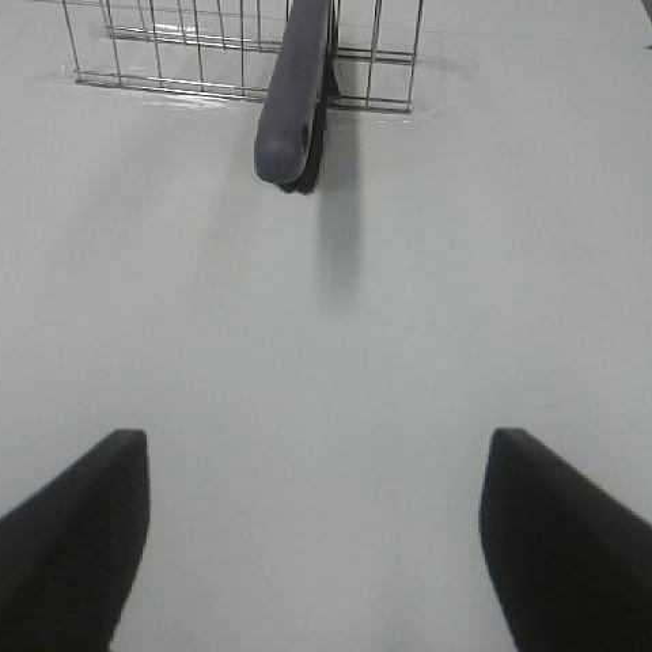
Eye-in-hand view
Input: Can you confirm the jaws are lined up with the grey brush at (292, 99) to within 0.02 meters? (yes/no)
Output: No
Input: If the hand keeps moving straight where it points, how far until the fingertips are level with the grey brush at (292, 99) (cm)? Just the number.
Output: 28.2
